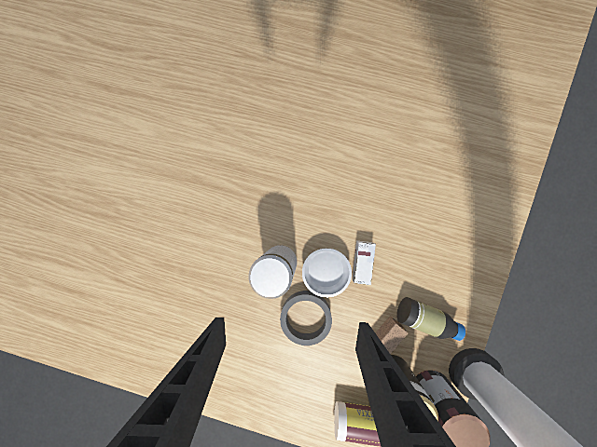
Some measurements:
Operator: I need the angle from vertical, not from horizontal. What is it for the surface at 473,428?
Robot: 90°.
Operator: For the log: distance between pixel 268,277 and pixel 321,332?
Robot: 0.184 m.
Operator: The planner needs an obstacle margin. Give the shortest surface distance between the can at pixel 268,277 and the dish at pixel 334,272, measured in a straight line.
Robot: 0.012 m.
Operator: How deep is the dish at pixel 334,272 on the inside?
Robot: 0.024 m.
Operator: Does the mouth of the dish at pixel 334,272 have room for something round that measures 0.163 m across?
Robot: No.
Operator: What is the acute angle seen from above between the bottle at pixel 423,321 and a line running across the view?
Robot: 21°.
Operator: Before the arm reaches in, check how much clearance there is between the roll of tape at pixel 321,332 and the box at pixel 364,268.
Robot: 0.066 m.
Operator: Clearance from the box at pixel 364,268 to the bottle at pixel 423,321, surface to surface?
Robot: 0.073 m.
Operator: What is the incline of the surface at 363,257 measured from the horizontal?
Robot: 0°.
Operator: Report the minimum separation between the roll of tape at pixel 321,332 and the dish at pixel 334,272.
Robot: 0.007 m.
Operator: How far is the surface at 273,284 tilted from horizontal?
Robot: 0°.
